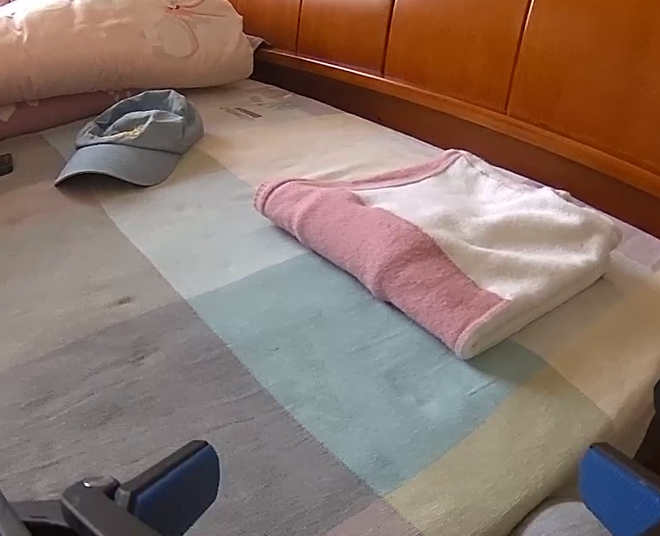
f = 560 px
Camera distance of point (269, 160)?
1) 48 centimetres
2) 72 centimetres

2

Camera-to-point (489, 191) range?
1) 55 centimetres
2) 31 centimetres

1

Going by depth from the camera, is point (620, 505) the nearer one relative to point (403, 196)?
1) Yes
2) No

1

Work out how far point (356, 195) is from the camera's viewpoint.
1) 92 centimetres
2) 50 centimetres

2

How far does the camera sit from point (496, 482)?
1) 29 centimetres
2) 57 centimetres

1

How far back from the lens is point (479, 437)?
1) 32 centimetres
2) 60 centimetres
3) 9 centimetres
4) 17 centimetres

1

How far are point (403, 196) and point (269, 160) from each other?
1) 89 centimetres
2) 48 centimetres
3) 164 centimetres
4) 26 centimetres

4

